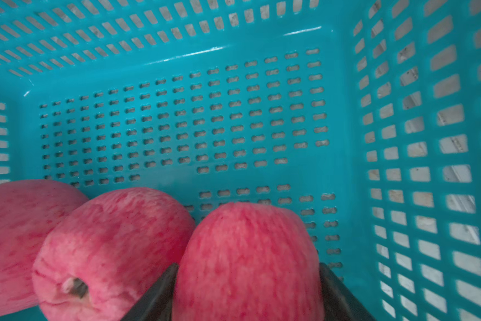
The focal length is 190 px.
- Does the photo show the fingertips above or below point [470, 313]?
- Above.
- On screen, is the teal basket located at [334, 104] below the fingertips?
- No.
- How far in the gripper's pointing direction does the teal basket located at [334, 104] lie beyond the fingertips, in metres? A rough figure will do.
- 0.08 m.
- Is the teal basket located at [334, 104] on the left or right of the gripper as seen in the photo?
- Right.
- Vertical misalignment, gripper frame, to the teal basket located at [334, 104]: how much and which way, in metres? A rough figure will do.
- 0.06 m up.
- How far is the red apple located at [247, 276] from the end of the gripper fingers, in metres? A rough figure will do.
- 0.03 m.
